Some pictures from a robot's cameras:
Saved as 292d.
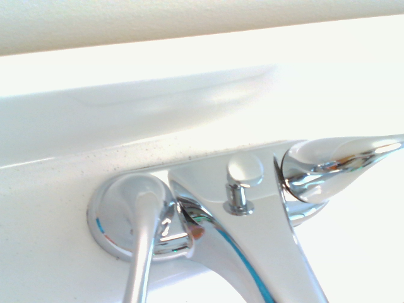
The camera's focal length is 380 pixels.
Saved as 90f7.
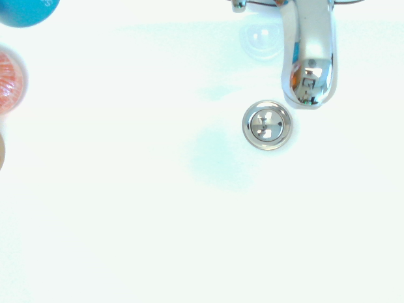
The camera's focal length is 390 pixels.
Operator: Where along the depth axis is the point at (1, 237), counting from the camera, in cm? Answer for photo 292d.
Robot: 19.2 cm
